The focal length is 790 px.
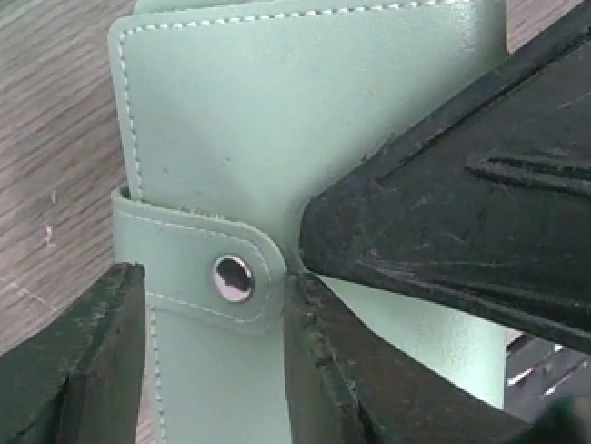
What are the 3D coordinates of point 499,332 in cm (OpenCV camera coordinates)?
(3.7, 2.0, 14.7)

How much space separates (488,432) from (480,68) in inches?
2.96

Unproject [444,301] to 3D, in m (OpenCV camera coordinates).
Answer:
(0.024, 0.013, 0.132)

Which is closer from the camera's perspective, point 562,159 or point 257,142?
point 562,159

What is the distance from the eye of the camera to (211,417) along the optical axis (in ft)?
0.552

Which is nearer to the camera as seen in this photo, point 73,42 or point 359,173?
point 359,173

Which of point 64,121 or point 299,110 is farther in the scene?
point 64,121

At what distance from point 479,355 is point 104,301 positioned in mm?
69

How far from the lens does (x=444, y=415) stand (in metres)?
0.080

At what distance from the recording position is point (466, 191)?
5.03 inches

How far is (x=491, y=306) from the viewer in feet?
0.419

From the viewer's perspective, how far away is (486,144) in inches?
4.91

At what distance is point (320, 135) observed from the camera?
0.143 m

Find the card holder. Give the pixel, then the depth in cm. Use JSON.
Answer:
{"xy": [306, 104], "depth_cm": 14.2}

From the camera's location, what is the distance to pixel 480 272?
5.13 inches

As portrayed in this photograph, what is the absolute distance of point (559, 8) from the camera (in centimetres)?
27.4

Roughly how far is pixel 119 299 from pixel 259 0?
0.060 m
